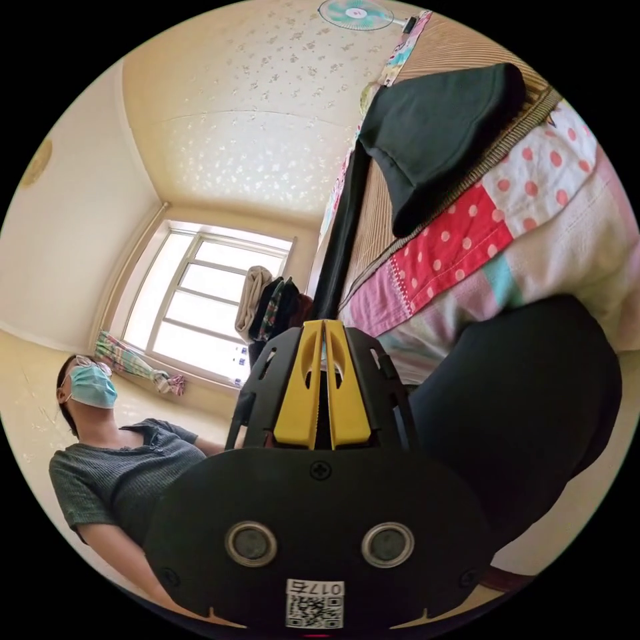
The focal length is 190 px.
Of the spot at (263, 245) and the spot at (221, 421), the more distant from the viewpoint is the spot at (263, 245).
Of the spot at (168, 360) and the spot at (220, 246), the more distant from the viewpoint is the spot at (220, 246).
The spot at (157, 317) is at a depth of 195 cm.
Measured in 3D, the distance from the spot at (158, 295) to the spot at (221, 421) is 189 cm.
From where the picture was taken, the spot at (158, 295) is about 202 cm away.
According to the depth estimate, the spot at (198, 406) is 177 cm from the camera.
